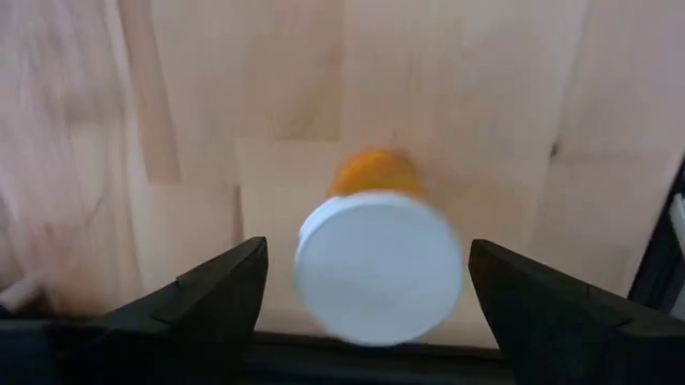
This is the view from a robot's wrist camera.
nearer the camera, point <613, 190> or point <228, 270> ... point <228, 270>
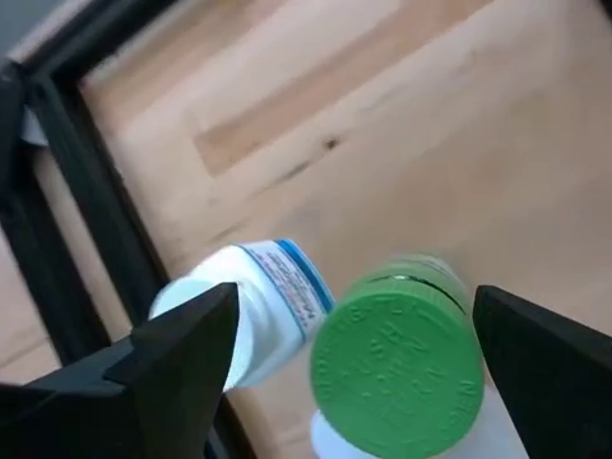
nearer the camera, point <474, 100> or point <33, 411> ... point <33, 411>
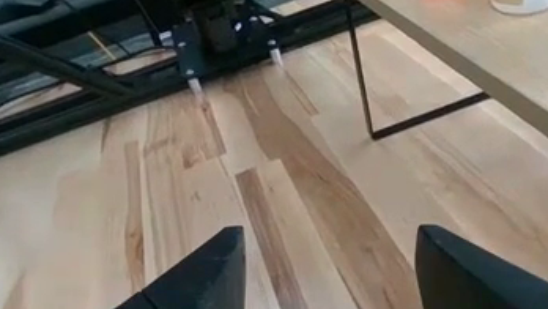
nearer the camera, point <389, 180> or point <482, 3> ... point <482, 3>
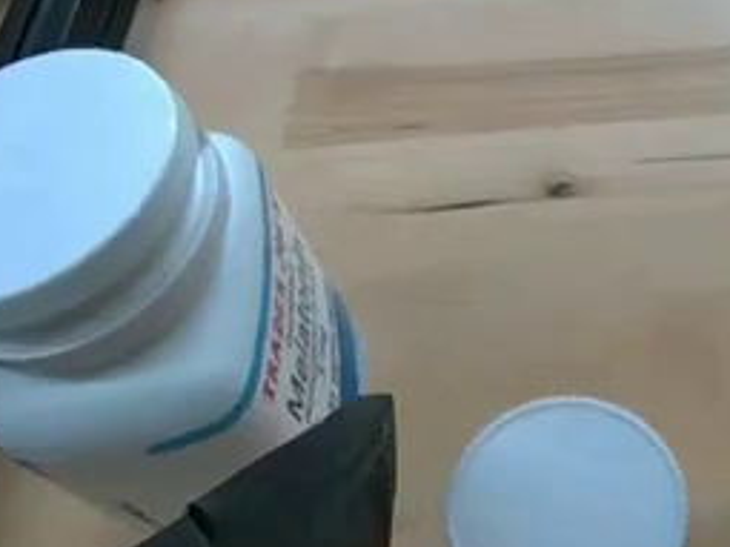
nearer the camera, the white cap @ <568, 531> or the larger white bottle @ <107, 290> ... white cap
